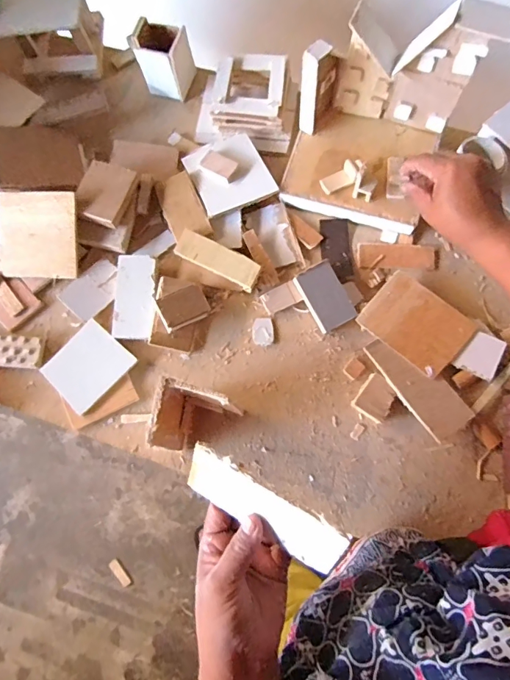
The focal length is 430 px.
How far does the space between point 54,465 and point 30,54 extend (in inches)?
41.41

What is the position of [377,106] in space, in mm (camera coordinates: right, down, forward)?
(155, -296, 543)

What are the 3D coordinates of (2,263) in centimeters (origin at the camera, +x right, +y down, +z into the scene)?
(-31.3, -9.5, 52.9)

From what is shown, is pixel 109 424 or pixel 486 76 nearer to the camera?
pixel 109 424

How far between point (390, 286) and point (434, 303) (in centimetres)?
5.4

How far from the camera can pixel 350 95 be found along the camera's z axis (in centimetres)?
53.5

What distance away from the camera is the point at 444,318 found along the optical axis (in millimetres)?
492

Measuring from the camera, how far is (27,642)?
115.7 cm

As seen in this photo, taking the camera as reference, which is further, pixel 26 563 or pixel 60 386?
pixel 26 563

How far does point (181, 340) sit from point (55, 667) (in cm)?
118.8

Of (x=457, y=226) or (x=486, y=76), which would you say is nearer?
(x=457, y=226)

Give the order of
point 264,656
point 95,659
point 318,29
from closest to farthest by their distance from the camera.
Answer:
point 264,656 → point 318,29 → point 95,659

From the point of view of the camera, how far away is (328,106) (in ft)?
1.859

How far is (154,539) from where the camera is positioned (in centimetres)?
120.5

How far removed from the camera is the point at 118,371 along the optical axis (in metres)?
0.498

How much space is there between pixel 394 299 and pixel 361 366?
0.292 ft

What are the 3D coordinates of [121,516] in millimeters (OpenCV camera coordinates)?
(-387, 512, 1233)

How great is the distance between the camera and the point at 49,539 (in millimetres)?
1234

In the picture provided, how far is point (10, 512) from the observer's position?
1.241 metres

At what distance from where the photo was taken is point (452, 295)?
521mm

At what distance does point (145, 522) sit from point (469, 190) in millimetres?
1154

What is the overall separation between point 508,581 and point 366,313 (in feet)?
0.982

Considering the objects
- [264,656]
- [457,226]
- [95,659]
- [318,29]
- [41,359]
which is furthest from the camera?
[95,659]
